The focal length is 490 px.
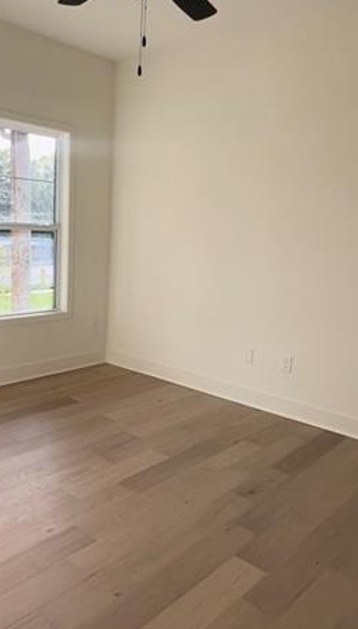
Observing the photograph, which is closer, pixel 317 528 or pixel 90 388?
pixel 317 528

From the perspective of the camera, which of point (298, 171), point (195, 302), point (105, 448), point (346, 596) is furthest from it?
point (195, 302)

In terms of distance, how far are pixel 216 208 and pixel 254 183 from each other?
362 millimetres

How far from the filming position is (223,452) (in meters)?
2.92

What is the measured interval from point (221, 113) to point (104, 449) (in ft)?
8.53

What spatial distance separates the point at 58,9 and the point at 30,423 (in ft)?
9.11

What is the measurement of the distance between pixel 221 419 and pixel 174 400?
454 mm

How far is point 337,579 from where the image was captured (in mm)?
1918

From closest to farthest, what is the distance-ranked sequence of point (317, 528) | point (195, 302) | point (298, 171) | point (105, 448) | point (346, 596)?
point (346, 596) → point (317, 528) → point (105, 448) → point (298, 171) → point (195, 302)

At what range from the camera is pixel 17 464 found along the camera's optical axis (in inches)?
102

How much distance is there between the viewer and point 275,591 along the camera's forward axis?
1.81 meters

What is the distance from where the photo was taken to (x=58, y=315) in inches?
168

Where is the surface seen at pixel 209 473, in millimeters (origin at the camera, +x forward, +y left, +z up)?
(2650, -160, -865)

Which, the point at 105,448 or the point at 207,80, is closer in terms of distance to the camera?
the point at 105,448

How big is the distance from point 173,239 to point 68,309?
114 cm

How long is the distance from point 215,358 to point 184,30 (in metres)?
2.47

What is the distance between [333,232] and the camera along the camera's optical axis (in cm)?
331

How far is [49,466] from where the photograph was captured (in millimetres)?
2593

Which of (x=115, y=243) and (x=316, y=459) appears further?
(x=115, y=243)

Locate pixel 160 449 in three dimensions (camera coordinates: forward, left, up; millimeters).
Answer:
(2883, 115, -808)

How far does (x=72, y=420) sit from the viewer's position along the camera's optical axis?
324 centimetres

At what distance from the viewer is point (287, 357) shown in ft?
11.8

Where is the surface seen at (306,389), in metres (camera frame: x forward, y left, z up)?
(3.52, -0.89, -0.53)
